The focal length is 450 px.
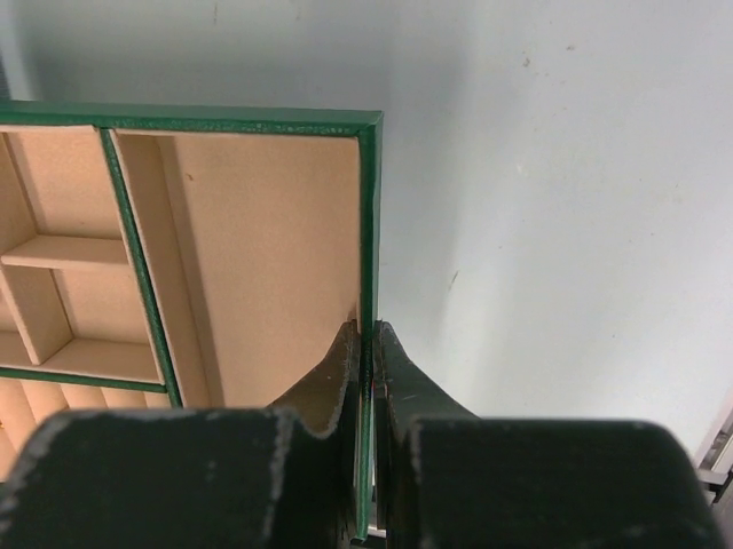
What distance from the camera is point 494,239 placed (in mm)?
232

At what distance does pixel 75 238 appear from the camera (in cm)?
14.9

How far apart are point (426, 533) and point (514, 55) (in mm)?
209

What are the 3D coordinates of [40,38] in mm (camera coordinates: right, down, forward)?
(-164, -119, 220)

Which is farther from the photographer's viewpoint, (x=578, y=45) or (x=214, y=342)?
(x=578, y=45)

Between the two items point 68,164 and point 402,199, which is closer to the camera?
point 68,164

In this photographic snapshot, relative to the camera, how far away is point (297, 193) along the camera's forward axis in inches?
5.20

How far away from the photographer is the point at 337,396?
84 mm

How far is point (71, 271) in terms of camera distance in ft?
0.500

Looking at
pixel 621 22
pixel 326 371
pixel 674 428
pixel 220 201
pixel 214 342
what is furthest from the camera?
pixel 674 428

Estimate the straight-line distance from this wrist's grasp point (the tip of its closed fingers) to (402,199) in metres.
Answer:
0.100

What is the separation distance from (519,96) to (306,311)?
0.455ft

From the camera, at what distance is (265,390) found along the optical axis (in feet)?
0.556

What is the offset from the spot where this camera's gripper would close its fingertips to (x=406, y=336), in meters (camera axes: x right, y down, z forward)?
(0.021, 0.018, 0.115)

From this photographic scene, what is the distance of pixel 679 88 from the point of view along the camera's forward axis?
0.191m

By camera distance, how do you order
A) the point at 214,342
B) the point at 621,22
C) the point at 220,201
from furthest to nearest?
the point at 621,22, the point at 214,342, the point at 220,201

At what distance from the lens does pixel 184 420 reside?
0.112ft

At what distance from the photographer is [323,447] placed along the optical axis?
0.142ft

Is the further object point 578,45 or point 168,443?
point 578,45

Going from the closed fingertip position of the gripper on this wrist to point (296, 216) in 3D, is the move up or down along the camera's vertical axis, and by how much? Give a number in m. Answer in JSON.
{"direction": "up", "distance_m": 0.035}

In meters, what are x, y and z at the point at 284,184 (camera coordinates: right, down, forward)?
(-0.025, -0.027, 0.131)

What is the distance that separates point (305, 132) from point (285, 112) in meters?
0.019

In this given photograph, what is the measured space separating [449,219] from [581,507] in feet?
0.680

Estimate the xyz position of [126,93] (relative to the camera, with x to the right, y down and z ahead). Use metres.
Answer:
(-0.125, -0.094, 0.226)

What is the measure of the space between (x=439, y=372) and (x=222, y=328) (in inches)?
6.01

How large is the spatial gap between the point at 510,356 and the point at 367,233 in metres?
0.172

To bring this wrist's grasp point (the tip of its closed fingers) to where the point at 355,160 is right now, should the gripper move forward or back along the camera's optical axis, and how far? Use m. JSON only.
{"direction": "back", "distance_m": 0.024}
